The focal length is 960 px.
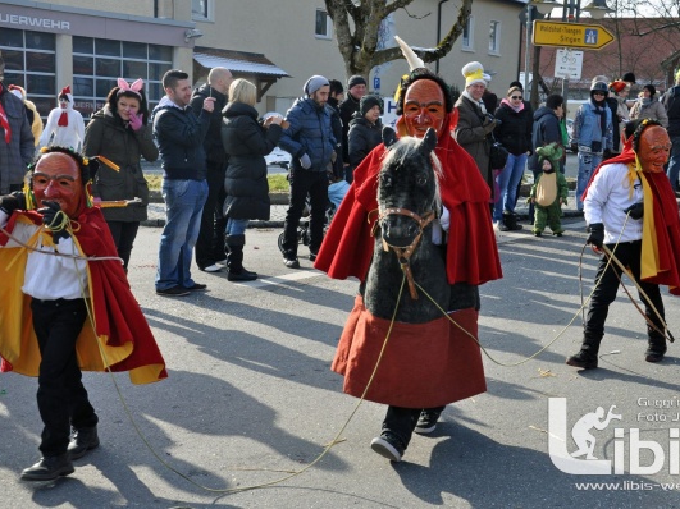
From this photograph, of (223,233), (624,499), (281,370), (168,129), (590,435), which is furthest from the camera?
(223,233)

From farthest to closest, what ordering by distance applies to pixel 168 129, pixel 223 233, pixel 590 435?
pixel 223 233, pixel 168 129, pixel 590 435

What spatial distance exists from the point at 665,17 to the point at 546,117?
24.3m

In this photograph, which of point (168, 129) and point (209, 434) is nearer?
point (209, 434)

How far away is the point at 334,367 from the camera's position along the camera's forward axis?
526cm

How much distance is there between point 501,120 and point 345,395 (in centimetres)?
820

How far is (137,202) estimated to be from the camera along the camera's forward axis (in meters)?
5.68

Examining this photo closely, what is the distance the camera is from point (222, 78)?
9958 millimetres

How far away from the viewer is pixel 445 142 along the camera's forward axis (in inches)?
205

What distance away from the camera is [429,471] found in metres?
4.95

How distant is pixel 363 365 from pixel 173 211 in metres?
4.31

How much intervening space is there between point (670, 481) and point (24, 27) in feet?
81.5

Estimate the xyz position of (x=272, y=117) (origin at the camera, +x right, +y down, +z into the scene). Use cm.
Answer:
(-66, -135, 936)

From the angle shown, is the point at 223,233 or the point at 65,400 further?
the point at 223,233

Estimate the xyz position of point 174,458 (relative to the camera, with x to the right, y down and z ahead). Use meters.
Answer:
(-0.87, 1.08, 5.06)

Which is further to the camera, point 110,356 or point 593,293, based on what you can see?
point 593,293

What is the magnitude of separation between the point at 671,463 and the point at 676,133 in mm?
13102

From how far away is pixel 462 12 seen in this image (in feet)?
61.9

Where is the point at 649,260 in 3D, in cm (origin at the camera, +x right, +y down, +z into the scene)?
(221, 4, 678)

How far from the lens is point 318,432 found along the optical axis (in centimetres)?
550

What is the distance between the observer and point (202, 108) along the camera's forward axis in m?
8.99

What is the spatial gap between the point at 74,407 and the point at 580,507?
261 cm

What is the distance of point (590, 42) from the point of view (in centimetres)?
1656
